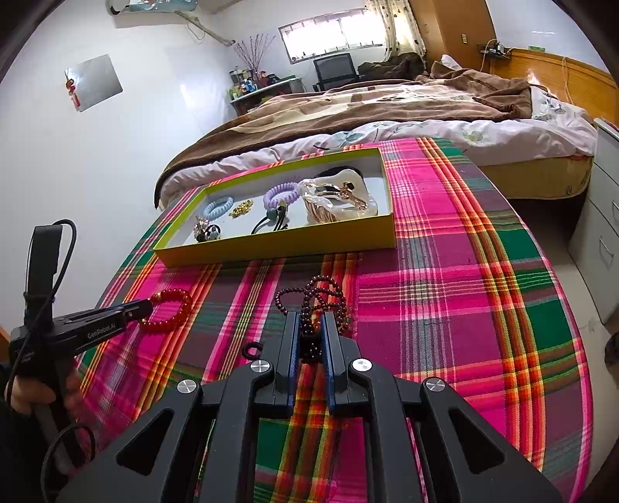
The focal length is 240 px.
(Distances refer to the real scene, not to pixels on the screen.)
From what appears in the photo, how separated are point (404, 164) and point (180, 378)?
34.9 centimetres

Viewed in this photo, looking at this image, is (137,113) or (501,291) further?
(137,113)

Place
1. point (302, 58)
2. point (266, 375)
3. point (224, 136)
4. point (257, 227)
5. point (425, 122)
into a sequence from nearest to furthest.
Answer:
point (266, 375)
point (257, 227)
point (425, 122)
point (224, 136)
point (302, 58)

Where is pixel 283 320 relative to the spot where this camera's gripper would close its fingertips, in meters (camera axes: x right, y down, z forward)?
(-0.019, 0.009, 0.042)

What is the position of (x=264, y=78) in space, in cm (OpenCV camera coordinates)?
(-50.1, -210.6, 215.0)

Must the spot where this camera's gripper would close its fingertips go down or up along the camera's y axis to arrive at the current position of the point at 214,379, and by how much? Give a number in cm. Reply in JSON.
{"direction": "down", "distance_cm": 5.1}

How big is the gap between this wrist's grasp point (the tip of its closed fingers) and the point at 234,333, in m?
0.077

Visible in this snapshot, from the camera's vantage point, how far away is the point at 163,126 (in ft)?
4.515

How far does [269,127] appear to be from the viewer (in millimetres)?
890

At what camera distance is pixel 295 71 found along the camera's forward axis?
2147 millimetres

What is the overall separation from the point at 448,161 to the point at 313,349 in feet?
0.990

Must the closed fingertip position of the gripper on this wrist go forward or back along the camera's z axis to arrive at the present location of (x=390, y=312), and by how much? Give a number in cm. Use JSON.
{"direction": "forward", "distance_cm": 2.0}

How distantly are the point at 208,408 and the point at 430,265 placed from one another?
16.8 centimetres

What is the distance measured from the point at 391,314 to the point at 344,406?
0.094 m

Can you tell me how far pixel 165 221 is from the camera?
0.410 meters

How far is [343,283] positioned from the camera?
17.9 centimetres

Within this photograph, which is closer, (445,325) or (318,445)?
(318,445)

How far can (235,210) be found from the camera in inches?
12.29

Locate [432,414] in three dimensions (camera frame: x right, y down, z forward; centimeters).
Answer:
(3.7, 4.6, 5.3)

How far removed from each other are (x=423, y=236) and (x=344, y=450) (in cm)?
17.1

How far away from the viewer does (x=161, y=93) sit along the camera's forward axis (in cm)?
127.8

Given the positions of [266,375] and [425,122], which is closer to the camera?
[266,375]

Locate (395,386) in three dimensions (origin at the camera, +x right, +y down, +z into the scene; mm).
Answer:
(29, 41, 66)

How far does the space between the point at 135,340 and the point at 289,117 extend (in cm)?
104.5

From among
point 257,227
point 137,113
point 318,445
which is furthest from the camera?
point 137,113

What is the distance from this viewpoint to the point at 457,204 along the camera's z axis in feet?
0.661

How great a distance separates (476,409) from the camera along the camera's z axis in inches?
3.35
